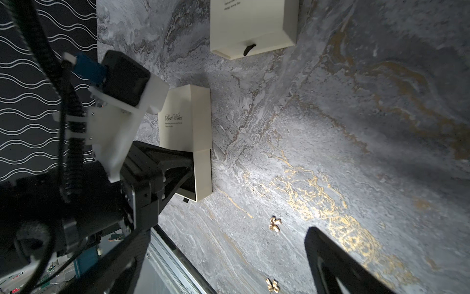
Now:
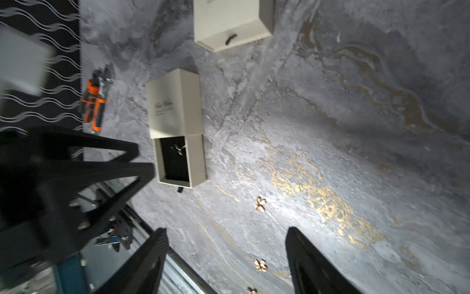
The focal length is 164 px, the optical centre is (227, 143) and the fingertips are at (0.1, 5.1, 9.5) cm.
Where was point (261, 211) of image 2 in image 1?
[275, 231]
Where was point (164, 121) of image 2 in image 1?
[173, 133]
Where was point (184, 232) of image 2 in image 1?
[194, 239]
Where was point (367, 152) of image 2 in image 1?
[402, 184]
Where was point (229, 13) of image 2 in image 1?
[249, 22]
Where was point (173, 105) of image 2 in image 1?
[182, 120]
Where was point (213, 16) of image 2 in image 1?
[231, 24]
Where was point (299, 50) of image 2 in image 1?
[326, 63]
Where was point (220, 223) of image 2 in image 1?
[231, 236]
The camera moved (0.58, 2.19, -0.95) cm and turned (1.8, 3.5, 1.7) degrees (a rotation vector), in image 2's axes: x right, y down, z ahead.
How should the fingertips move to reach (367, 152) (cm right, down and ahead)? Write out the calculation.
In image 1: (402, 184)
Lens distortion: small
With the camera's turn undone = (402, 184) rotated by (-1.8, -3.5, -1.7) degrees = (384, 182)
Disparity in y = 182 - 152 = 30 px
Pixels from centre = 182 - 143 = 39 px
Depth = (focal length × move down - pixels from centre × move ahead) / disparity = (164 × 2.19 - 39 × (-0.95)) / 30 = (359.16 - (-37.05)) / 30 = 396.21 / 30 = 13.2 cm
Right of the camera = (x - centre x) × depth / focal length = (367 - 227) × 13.2 / 164 = 11.3 cm
Down from the camera = (y - centre y) × depth / focal length = (152 - 143) × 13.2 / 164 = 0.7 cm
From the fingertips = (right, down, depth) - fingertips = (11.3, 0.7, 13.2) - (0.1, 5.1, 9.5) = (11.2, -4.4, 3.7) cm
Is that point where the fingertips would close? no
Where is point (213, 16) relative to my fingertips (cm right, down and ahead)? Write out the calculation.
In image 1: (231, 24)
Lens distortion: small, but non-square pixels can throw off triangulation
Depth ≈ 16.9 cm
Right of the camera ≈ -1.5 cm
Down from the camera ≈ -12.2 cm
From the fingertips = (right, down, depth) - fingertips = (-1.5, -12.2, 16.9) - (0.1, 5.1, 9.5) = (-1.6, -17.3, 7.4) cm
Is that point where the fingertips would close? no
